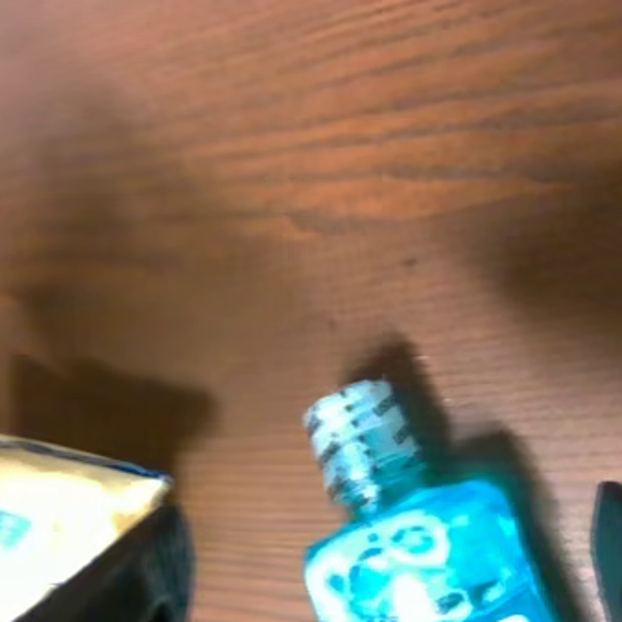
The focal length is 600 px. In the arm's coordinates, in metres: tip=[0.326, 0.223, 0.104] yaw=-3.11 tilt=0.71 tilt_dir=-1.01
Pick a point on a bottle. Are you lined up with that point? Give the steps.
Bottle: pixel (421, 578)
Spot straight below the gripper: (498, 495)
Error right in the image ≈ -0.020 m
Error up in the image ≈ -0.021 m
Image right, in the arm's axes = (cos(yaw), sin(yaw)) = (cos(-3.11), sin(-3.11)) = (-1.000, -0.032)
Image up, in the arm's axes = (-sin(yaw), cos(yaw)) = (0.032, -1.000)
Move = error right * image right + error up * image up = -0.020 * (-1.000, -0.032) + (-0.021) * (0.032, -1.000) = (0.019, 0.022) m
Target = tip + move = (0.326, 0.223) + (0.019, 0.022) = (0.345, 0.245) m
Length of the move = sqrt(0.019^2 + 0.022^2) = 0.029 m
Lined up (within 0.02 m)? 0.029 >= 0.02, so no
